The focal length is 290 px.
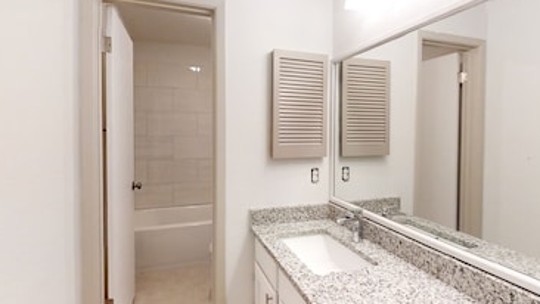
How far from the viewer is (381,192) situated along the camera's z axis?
1583 mm

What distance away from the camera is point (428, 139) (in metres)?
1.35

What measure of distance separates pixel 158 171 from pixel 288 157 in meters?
1.93

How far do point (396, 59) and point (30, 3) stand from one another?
5.02 ft

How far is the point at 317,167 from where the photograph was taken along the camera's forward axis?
5.95 feet

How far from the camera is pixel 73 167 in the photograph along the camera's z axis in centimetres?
131

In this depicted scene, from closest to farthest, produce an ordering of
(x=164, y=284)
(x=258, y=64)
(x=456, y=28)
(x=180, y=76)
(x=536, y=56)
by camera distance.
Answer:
(x=536, y=56)
(x=456, y=28)
(x=258, y=64)
(x=164, y=284)
(x=180, y=76)

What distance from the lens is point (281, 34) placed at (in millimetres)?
1664

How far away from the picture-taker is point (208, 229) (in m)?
2.82

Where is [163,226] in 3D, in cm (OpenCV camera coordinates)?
(-103, 69, 274)

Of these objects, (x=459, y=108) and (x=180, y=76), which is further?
(x=180, y=76)

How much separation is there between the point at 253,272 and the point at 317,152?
2.57ft

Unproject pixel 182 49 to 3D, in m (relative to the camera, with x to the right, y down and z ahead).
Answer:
(-0.99, -1.13, 3.10)

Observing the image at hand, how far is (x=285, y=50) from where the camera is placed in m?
1.66

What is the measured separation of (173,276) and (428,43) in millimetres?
2455

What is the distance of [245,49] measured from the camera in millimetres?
1587

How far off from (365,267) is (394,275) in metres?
0.19

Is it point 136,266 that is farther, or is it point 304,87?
point 136,266

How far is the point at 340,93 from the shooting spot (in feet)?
5.96

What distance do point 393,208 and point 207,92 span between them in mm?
2347

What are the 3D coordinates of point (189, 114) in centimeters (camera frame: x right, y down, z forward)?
(-92, -43, 318)

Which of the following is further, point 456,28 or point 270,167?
point 270,167

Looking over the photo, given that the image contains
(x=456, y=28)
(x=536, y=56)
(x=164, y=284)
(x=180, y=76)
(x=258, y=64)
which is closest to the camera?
(x=536, y=56)
